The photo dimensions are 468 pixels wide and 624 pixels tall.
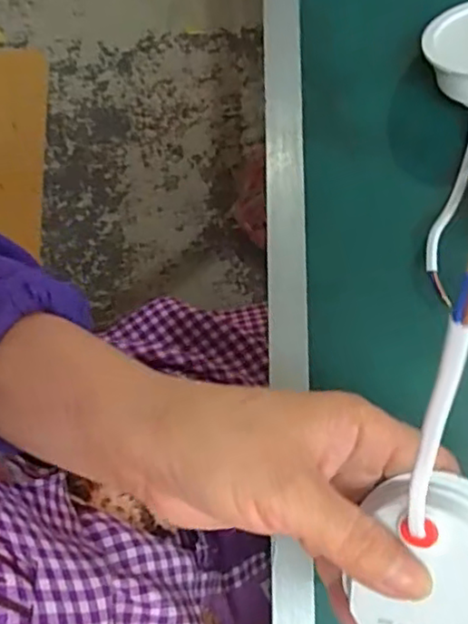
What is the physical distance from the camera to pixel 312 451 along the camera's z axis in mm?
225

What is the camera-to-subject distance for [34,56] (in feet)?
4.684

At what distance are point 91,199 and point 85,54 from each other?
12.16 inches

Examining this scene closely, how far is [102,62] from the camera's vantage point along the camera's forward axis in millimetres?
1375

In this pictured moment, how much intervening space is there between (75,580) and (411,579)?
13.3cm

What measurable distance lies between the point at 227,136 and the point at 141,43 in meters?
0.264

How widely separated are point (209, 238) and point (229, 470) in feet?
3.365

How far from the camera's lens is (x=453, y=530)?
20.2 cm

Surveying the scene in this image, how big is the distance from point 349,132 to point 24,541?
0.839ft

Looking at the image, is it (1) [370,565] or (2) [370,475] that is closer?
(1) [370,565]

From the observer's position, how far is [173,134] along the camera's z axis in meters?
1.296

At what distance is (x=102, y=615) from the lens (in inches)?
10.06

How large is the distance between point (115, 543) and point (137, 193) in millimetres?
1017

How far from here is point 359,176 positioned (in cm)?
34.8

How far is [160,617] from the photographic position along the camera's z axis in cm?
31.9

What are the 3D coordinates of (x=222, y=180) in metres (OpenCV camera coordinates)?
(-0.013, -0.241, 1.268)

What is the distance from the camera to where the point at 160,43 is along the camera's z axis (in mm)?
1359

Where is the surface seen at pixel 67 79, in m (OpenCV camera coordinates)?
(-0.309, -0.442, 1.373)

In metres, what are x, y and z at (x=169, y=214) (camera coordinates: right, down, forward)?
(-0.110, -0.173, 1.246)
